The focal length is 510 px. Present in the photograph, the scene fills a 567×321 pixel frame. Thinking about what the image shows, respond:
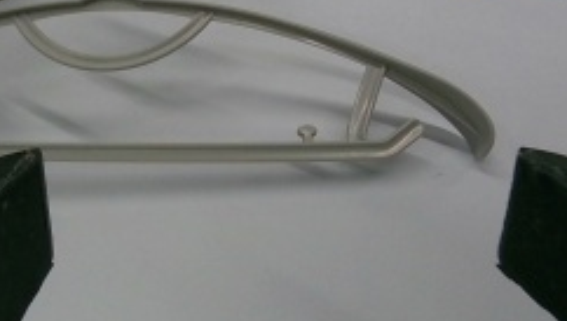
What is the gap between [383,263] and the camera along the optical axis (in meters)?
0.24

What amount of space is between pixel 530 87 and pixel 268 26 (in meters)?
0.17

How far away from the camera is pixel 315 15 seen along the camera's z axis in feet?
1.29

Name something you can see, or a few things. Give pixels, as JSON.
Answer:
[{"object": "hanger", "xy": [237, 17]}]

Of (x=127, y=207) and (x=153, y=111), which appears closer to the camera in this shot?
(x=127, y=207)

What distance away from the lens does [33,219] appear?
81mm

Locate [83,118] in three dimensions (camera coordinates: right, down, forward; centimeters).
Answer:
(-13.0, -2.7, 31.8)

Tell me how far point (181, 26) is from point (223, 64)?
6.6 cm

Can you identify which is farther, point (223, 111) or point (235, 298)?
point (223, 111)

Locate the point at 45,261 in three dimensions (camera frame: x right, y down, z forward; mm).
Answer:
(-42, 18, 86)

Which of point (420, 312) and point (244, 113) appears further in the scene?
point (244, 113)

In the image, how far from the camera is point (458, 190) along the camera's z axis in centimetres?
26.6

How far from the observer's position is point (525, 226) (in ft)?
0.31

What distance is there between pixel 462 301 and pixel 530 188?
0.15 metres

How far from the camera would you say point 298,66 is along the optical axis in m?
0.35

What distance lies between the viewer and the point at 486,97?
1.036 feet

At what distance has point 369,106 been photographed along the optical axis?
0.30 meters

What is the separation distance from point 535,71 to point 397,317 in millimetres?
197
